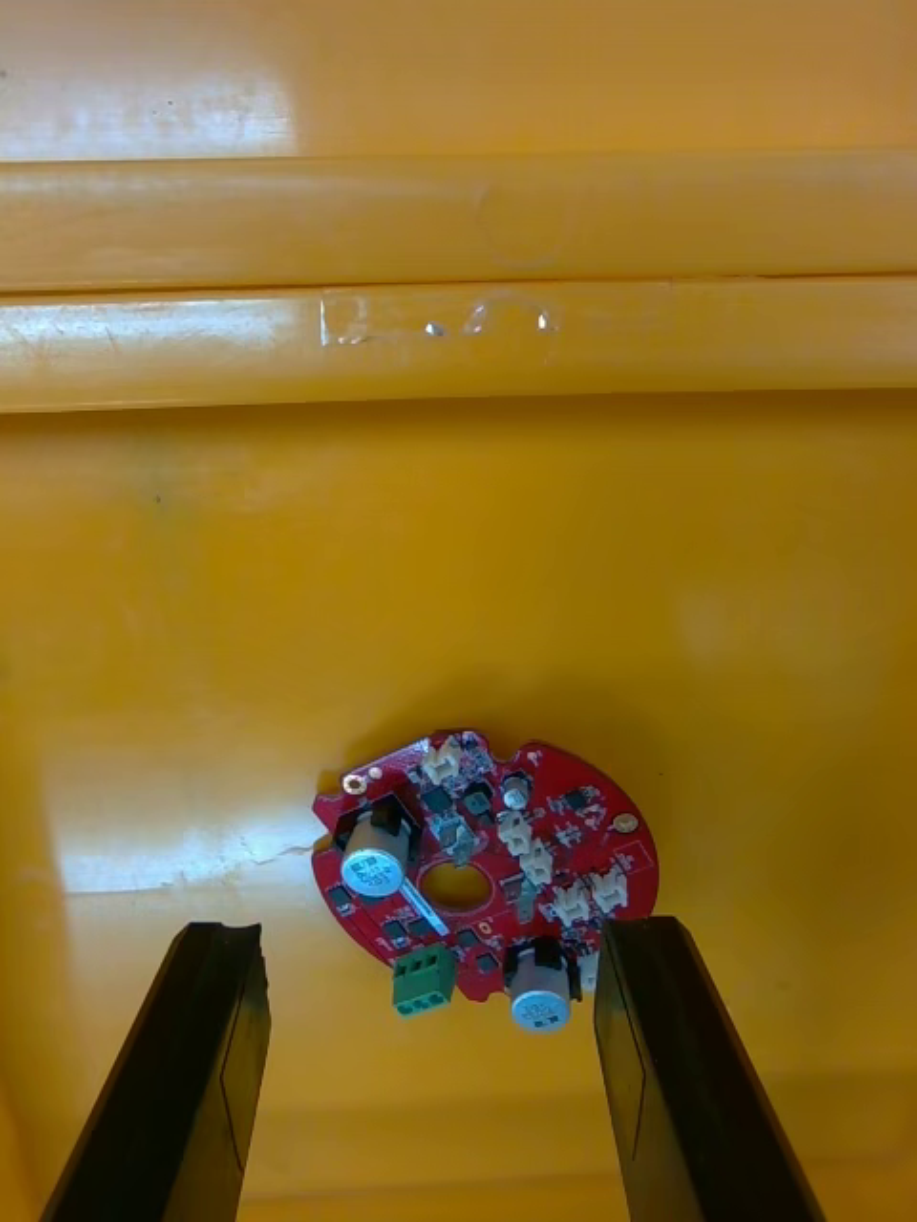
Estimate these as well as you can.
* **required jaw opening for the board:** 9.2 cm
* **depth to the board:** 20.0 cm
